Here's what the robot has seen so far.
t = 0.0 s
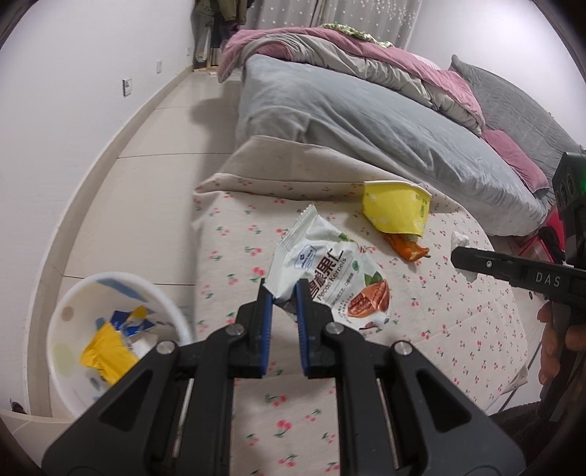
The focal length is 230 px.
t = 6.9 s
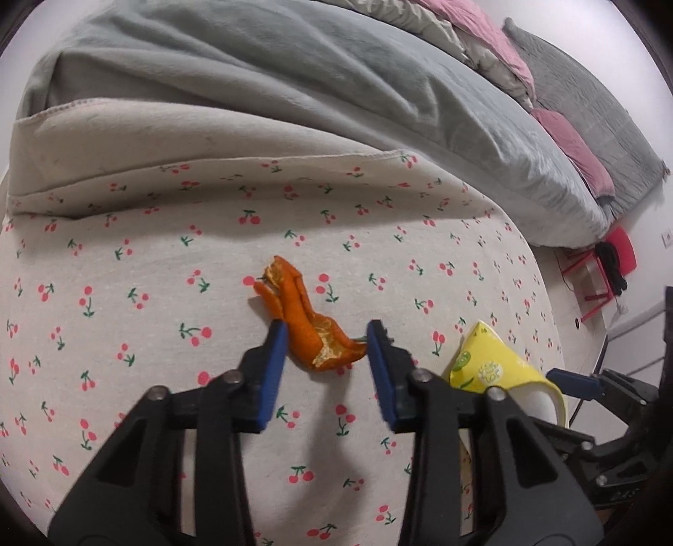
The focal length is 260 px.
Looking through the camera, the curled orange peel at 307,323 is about 12.6 cm away.
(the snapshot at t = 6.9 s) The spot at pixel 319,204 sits 18.2 cm from the camera.
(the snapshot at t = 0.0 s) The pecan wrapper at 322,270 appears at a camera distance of 14.2 cm.
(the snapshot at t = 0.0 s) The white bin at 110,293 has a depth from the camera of 20.3 cm.
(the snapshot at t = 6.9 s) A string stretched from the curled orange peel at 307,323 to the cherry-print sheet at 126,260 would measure 11.2 cm.
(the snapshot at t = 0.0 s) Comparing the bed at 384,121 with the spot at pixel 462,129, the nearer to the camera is the bed at 384,121.
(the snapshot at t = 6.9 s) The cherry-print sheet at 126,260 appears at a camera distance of 11.9 cm.
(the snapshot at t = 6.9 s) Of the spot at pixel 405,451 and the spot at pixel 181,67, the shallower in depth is the spot at pixel 181,67.
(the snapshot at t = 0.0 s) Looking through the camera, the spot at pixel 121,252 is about 51.8 cm away.
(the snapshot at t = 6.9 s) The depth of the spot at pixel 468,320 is 18.2 cm.
